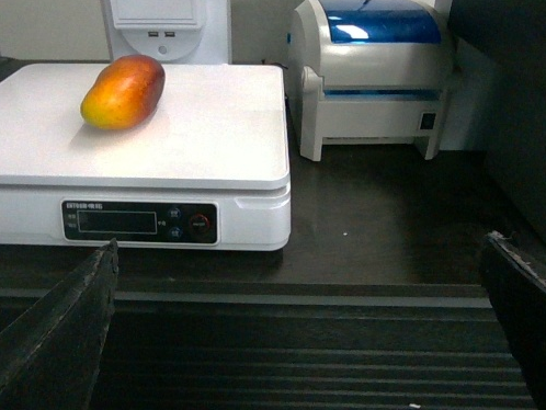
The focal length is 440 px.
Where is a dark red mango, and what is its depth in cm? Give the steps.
Position in the image: (124, 92)
Edges: (98, 76), (152, 112)
Size in pixels = √((152 - 98)² + (112 - 76)²) = 65 px
True size ≈ 6.1 cm
Depth = focal length × true size / size in pixels = 440 × 6.1 / 65 = 41.3 cm
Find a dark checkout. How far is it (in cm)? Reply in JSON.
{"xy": [387, 213], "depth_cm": 46.6}
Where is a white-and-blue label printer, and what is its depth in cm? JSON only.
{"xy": [371, 69], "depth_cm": 49.3}
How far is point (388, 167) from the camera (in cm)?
54.5
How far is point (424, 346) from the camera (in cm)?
42.1
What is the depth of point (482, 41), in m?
0.430
